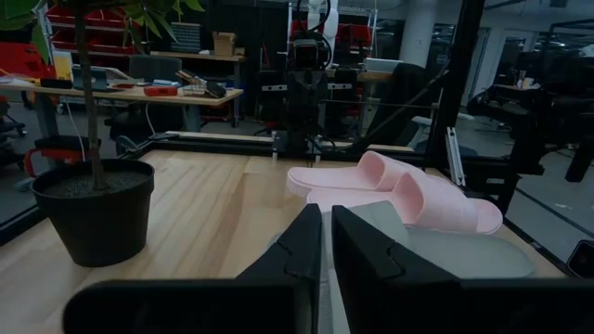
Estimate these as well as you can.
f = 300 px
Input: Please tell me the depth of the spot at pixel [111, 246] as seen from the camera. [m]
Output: Approximately 0.345 m.
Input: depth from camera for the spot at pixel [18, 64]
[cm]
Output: Looks like 245.6 cm.
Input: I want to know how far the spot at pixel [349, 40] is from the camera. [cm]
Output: About 384.3 cm from the camera.
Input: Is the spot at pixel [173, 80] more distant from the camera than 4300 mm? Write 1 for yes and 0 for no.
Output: 0
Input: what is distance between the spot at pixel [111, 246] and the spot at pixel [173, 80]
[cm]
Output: Estimated: 291.2 cm.
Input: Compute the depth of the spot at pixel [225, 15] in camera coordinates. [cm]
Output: 437.4 cm, roughly.
